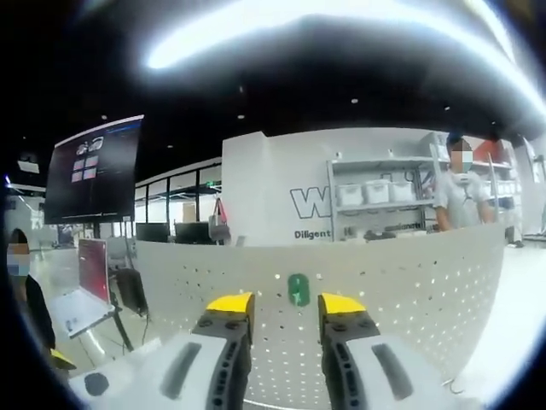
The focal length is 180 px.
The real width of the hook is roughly 26 millimetres.
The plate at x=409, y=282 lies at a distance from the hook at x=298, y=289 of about 143 millimetres.
